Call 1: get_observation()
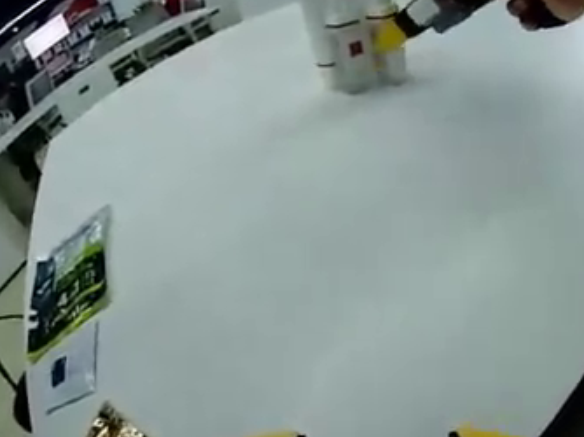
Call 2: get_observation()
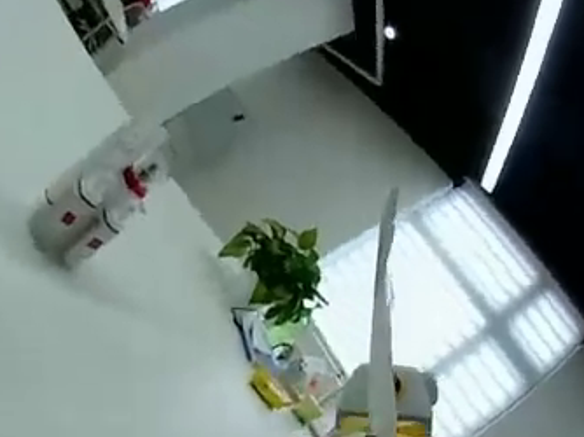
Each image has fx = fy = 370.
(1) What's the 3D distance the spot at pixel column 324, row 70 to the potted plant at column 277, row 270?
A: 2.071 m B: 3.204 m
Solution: B: 3.204 m
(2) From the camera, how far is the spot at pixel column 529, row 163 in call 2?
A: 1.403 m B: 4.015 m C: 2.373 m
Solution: C: 2.373 m
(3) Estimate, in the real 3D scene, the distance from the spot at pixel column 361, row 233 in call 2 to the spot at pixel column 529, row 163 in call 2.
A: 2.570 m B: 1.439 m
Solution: B: 1.439 m
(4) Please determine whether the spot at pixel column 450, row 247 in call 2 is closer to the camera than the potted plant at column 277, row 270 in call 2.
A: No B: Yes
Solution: A: No
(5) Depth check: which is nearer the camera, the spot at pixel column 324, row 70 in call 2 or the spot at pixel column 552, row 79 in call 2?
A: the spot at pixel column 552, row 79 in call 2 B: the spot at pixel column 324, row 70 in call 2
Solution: A: the spot at pixel column 552, row 79 in call 2
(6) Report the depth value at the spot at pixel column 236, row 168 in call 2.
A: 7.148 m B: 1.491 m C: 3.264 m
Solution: C: 3.264 m
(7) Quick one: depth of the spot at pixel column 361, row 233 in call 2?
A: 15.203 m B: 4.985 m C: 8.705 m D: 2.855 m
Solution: D: 2.855 m
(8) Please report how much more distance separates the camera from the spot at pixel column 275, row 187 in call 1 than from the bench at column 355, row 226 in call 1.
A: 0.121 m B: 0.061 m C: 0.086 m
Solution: B: 0.061 m
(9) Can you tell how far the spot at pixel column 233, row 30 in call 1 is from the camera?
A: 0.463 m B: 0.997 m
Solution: B: 0.997 m
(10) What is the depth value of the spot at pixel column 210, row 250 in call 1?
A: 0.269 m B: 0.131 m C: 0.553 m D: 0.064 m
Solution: A: 0.269 m
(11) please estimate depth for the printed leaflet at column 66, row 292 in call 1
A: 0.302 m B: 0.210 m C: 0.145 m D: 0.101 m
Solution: A: 0.302 m
